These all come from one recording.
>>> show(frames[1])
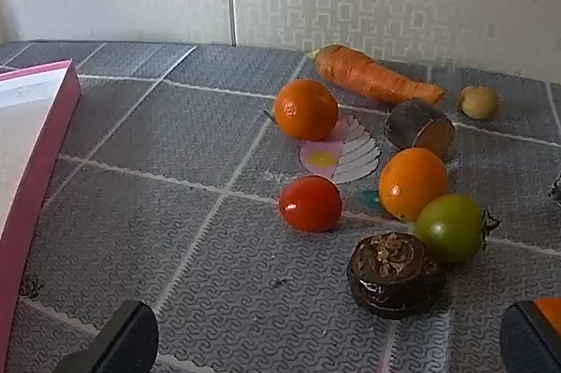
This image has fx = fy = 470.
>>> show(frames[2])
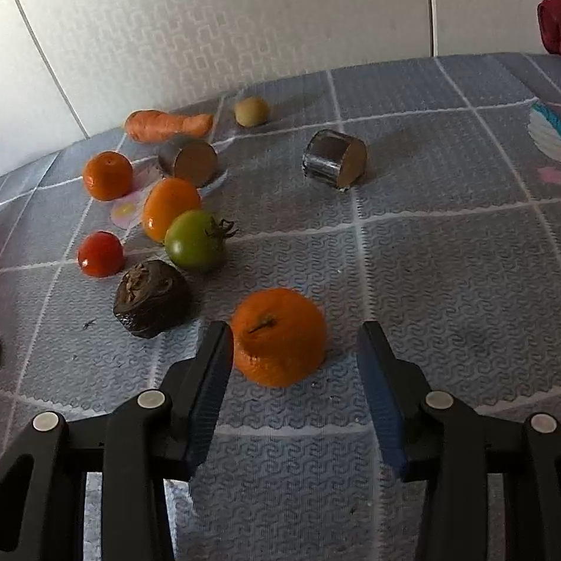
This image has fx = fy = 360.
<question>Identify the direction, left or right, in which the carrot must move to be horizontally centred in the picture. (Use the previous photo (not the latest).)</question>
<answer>left</answer>
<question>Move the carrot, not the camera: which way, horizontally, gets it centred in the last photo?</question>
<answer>right</answer>
